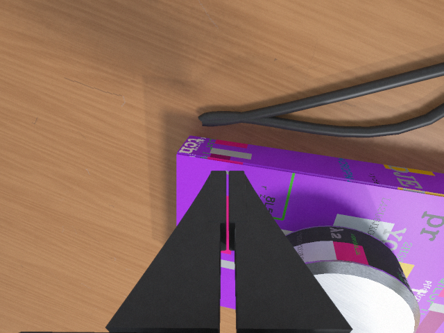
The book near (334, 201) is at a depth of 157 mm.
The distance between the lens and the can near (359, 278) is 135 mm.
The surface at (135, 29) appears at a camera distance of 159 mm.
